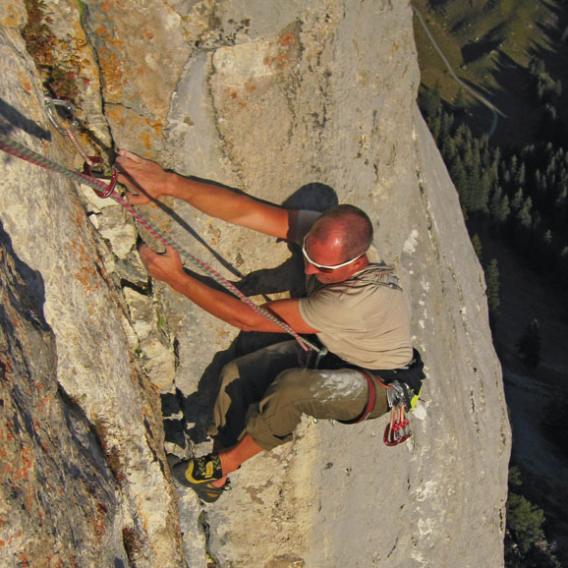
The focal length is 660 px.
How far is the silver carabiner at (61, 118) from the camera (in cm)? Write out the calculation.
Opposite edges: (61, 99), (61, 134)
True size ~ 20.2 cm
Apparent size = 134 - 99 = 35 px
Depth = focal length * true size / apparent size = 660 * 20.2 / 35 = 380.9 cm
